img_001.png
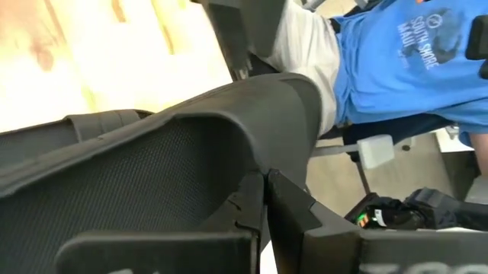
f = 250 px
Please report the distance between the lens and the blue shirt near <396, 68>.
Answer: 778 millimetres
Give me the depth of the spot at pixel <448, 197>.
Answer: 475 millimetres
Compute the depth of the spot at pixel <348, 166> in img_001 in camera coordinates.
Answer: 1877 millimetres
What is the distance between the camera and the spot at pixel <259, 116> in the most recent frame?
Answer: 121 millimetres
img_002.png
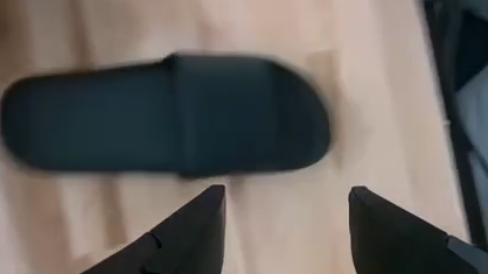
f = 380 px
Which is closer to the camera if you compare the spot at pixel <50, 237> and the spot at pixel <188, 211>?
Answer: the spot at pixel <188, 211>
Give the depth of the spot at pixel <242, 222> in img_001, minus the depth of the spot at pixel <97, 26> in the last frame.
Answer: -265 millimetres
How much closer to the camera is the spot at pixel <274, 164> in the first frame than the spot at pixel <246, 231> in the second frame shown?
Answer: 215 millimetres
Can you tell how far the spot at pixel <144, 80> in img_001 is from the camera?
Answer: 364 millimetres
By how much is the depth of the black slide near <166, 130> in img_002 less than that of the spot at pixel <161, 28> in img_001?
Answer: 88 millimetres
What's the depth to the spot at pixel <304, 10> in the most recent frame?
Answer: 363 millimetres
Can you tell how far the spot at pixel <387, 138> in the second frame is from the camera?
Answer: 373 millimetres
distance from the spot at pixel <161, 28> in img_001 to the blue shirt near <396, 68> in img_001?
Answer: 725 millimetres
